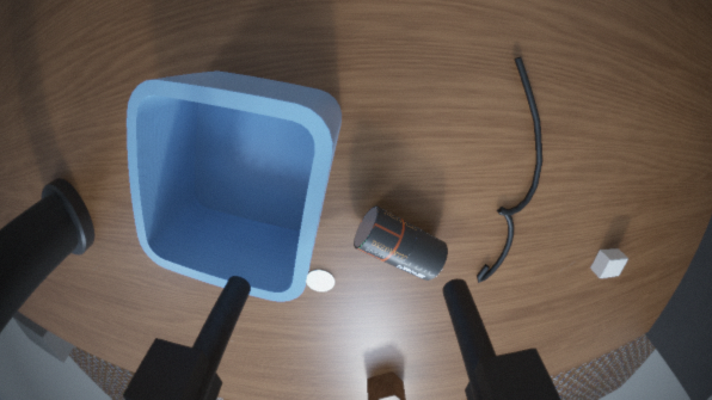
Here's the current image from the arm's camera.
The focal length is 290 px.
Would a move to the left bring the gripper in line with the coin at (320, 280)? Yes.
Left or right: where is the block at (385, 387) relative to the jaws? right
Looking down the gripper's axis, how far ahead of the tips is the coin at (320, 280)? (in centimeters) 8.5
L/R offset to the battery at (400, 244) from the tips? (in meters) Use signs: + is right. 0.033
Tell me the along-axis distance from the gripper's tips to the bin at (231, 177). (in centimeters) 8.0
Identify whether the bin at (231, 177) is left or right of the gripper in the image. left
